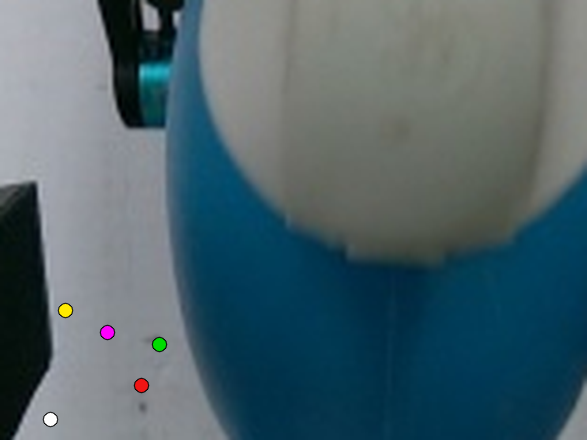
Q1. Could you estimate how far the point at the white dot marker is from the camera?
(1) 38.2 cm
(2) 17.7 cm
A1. 1

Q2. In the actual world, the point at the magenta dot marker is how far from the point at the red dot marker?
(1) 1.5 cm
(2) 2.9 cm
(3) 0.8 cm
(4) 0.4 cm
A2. 2

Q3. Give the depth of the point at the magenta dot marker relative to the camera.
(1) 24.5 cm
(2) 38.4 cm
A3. 2

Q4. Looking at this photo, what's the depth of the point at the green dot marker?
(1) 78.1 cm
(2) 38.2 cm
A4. 2

